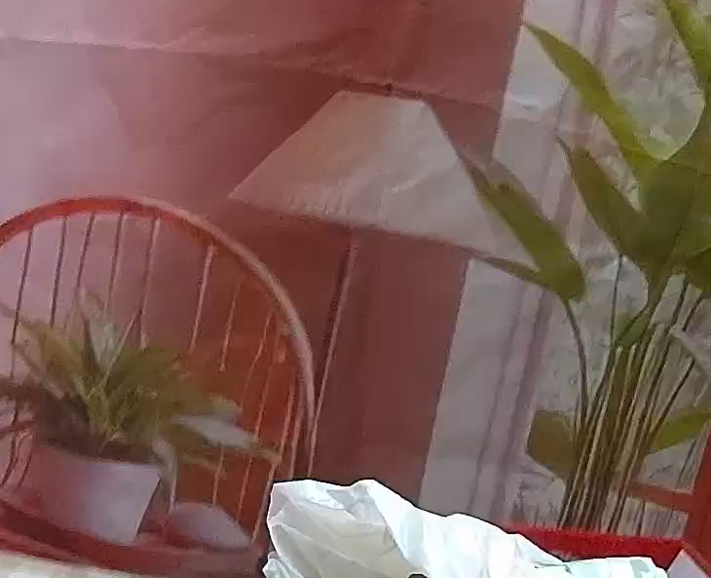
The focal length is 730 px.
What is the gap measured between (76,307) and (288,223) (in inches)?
8.39

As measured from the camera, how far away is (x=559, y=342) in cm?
64.9

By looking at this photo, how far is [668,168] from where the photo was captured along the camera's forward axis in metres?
0.631

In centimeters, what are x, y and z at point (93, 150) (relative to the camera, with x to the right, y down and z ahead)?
(-24.1, -13.2, 63.6)

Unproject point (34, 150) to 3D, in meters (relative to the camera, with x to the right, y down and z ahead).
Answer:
(-0.303, -0.138, 0.636)

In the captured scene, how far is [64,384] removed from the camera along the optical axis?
2.158ft

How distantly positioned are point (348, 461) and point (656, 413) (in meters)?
0.298

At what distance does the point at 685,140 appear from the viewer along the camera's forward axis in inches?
24.69

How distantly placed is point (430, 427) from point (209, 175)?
11.89 inches

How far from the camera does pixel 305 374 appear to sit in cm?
65.5

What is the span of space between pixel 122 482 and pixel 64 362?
12.8 centimetres

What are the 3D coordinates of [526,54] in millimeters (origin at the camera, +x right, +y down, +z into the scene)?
(145, -214, 623)

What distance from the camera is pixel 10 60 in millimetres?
627

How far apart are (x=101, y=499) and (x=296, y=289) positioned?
0.281 meters

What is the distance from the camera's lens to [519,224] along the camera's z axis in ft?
2.099

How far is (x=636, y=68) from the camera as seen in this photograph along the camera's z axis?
0.622 metres

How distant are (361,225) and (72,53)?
1.057ft

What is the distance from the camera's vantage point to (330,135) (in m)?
0.634
